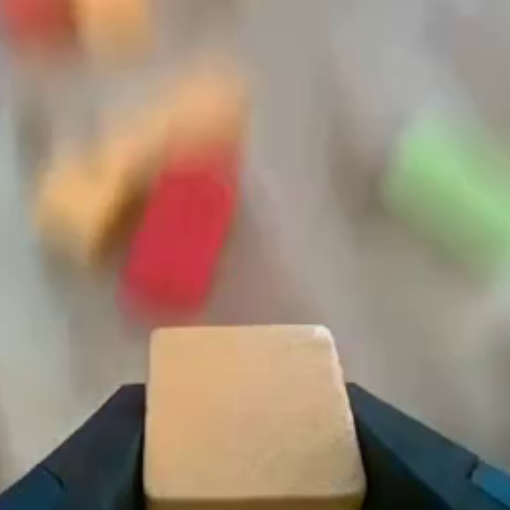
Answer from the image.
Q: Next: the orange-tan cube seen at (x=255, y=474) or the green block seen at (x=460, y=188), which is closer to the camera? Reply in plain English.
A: The orange-tan cube, it seems.
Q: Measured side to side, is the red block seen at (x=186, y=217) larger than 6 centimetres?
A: No.
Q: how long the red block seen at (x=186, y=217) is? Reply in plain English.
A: Around 6.8 centimetres long.
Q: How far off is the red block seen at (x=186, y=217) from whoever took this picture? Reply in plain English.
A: Somewhere near 22.9 centimetres.
